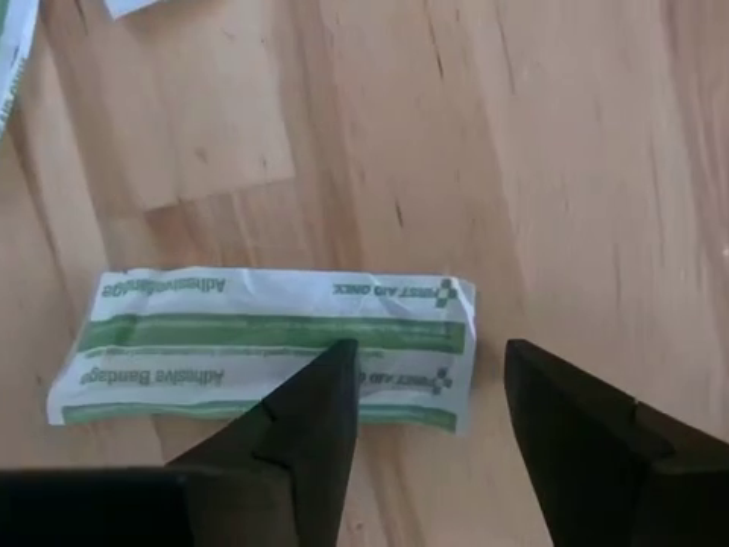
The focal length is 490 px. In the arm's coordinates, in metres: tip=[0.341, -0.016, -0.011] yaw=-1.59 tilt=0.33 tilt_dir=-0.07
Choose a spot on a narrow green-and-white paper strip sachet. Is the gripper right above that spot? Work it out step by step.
Narrow green-and-white paper strip sachet: at (261, 348)
Where the gripper would land: (439, 356)
Offset right in the image ~ -0.039 m
Offset up in the image ~ 0.001 m
Image right, in the arm's axes = (cos(yaw), sin(yaw)) = (cos(-1.59), sin(-1.59)) = (-0.019, -1.000)
Image up, in the arm's axes = (-sin(yaw), cos(yaw)) = (1.000, -0.019)
Move = offset right * image right + offset up * image up = -0.039 * (-0.019, -1.000) + 0.001 * (1.000, -0.019) = (0.002, 0.039) m
Goal = tip + move = (0.341, -0.016) + (0.002, 0.039) = (0.343, 0.023) m
Length of the move = sqrt(0.002**2 + 0.039**2) = 0.039 m
Lined up (within 0.02 m)? 0.039 >= 0.02, so no
